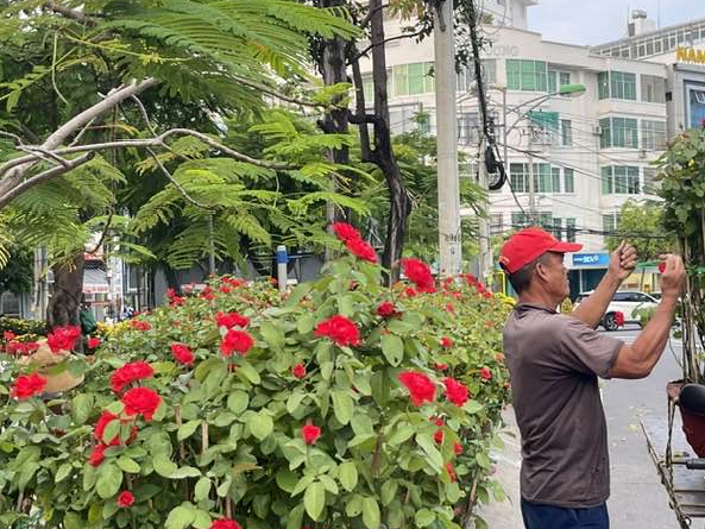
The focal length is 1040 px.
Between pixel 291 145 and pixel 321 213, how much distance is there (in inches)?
233

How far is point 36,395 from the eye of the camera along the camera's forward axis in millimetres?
2755

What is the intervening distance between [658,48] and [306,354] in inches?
3190

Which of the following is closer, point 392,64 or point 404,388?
point 404,388

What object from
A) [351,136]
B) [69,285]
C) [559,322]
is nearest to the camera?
[559,322]

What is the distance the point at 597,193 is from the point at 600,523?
5382 cm

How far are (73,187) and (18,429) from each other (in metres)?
2.22

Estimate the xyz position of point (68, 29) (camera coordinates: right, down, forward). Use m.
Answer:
(-1.00, -0.83, 3.74)

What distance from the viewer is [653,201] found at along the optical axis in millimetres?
4815

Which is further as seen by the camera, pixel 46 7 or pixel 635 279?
pixel 635 279

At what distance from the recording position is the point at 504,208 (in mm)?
53365

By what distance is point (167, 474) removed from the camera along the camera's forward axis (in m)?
2.19

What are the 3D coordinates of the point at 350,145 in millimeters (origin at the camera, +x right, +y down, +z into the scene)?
(-21, -1190, 10415)

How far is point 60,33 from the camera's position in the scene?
11.6 feet

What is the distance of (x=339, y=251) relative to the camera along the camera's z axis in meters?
2.91

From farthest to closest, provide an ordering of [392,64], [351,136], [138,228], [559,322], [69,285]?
1. [392,64]
2. [69,285]
3. [351,136]
4. [138,228]
5. [559,322]

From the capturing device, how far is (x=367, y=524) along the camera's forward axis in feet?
7.02

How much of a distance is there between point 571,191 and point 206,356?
53.4 metres

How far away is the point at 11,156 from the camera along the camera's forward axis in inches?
229

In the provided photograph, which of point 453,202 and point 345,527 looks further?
point 453,202

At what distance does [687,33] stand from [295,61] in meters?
80.0

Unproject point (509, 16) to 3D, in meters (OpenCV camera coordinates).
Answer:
(8.83, -13.97, 58.08)

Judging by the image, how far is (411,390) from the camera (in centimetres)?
221
